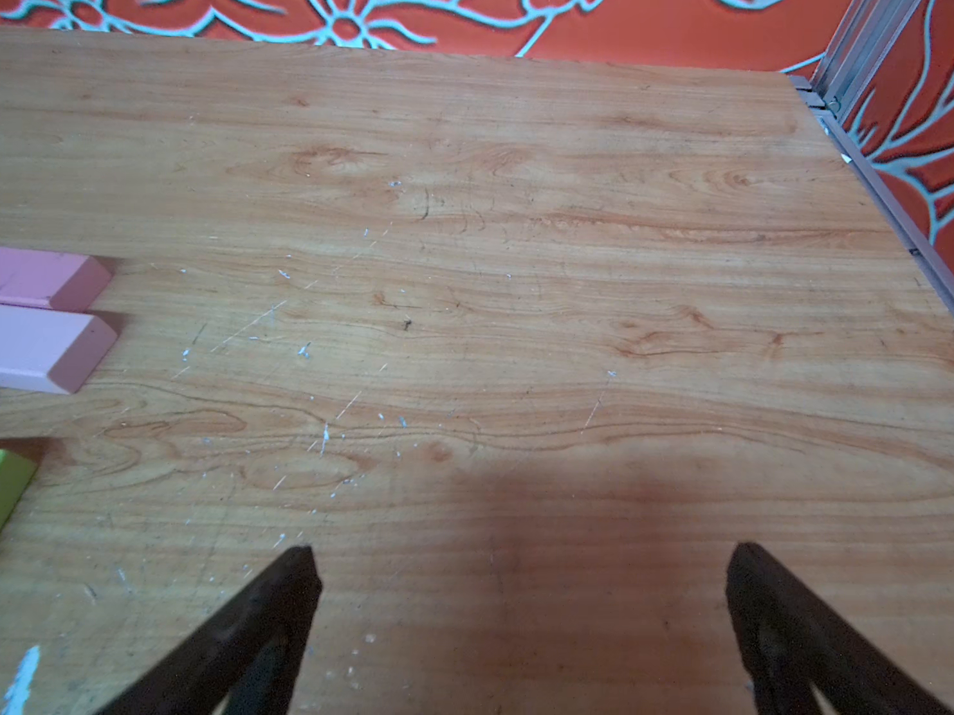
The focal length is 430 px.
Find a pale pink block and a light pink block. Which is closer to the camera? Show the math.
Pale pink block: at (28, 349), depth: about 17.9 cm
Light pink block: at (67, 281), depth: about 19.9 cm
Compare the depths: 17.9 < 19.9
Closer: pale pink block
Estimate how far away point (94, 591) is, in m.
0.143
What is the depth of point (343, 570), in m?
0.150
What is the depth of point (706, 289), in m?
0.231
